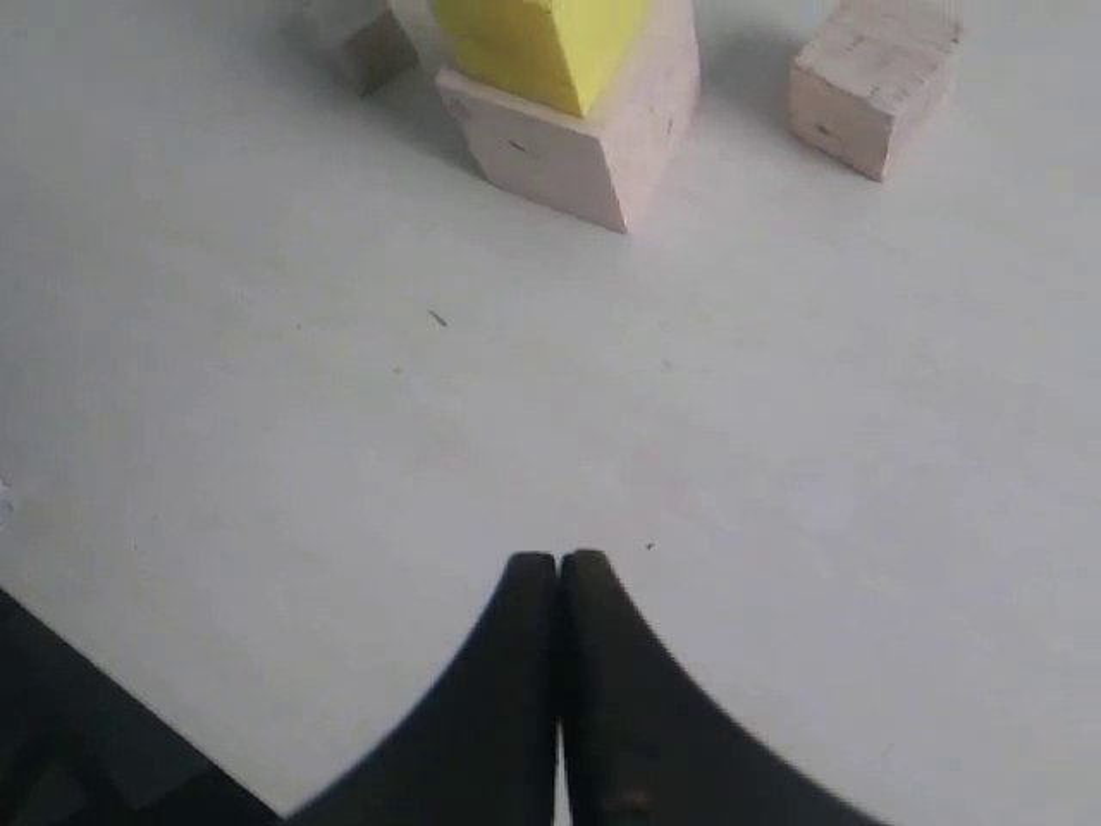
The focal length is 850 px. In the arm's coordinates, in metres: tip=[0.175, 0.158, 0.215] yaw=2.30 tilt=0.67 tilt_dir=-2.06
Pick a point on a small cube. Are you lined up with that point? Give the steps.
Small cube: at (874, 86)
Where the gripper would land if lowered straight down: (693, 619)
Error right in the image ≈ 0.080 m
Error up in the image ≈ 0.206 m
Image right, in the arm's axes = (cos(yaw), sin(yaw)) = (cos(2.30), sin(2.30)) = (-0.666, 0.746)
Image up, in the arm's axes = (-sin(yaw), cos(yaw)) = (-0.746, -0.666)
Move = error right × image right + error up × image up = 0.080 × (-0.666, 0.746) + 0.206 × (-0.746, -0.666) = (-0.207, -0.078) m
Target = tip + move = (0.175, 0.158) + (-0.207, -0.078) = (-0.032, 0.080) m
Length of the move = √((-0.207)² + (-0.078)²) = 0.221 m
Lined up (within 0.02 m)? 0.221 ≥ 0.02, so no
